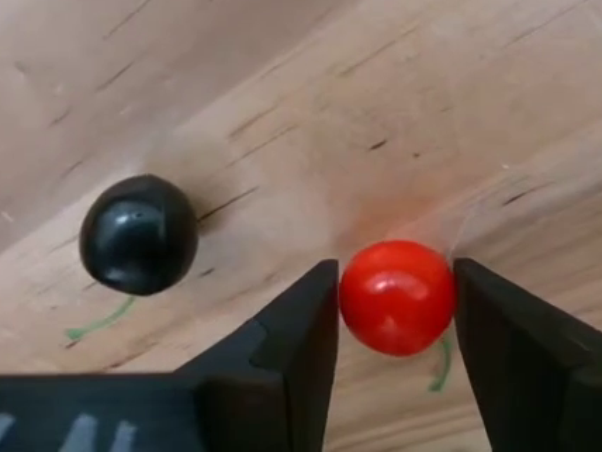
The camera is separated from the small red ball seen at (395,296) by 0.09 metres.
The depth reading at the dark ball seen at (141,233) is 0.09 metres.
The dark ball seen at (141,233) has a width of 0.02 metres.
